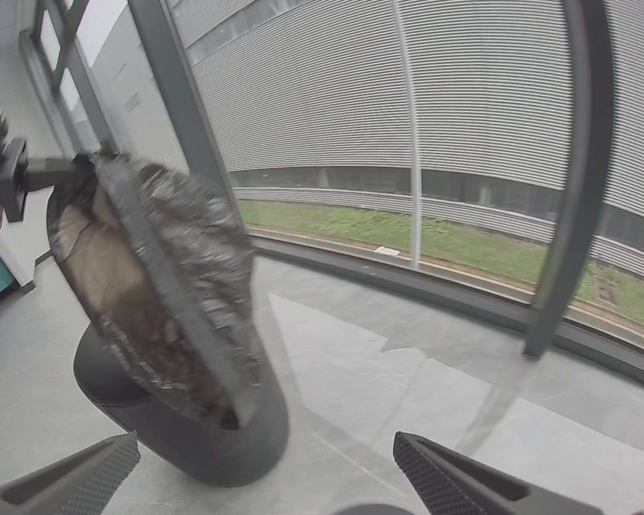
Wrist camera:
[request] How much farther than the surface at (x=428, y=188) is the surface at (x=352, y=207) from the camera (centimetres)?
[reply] 20.9 cm
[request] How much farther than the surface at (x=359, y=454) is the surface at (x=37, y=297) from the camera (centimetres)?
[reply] 107.5 cm
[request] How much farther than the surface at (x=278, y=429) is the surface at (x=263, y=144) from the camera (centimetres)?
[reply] 61.7 cm
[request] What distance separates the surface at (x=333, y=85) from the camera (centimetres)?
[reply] 82.6 cm
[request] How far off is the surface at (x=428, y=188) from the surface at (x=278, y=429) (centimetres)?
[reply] 79.6 cm
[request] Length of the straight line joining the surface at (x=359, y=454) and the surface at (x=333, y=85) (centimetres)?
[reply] 104.5 cm
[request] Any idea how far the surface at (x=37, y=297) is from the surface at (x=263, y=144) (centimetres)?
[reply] 252.1 cm
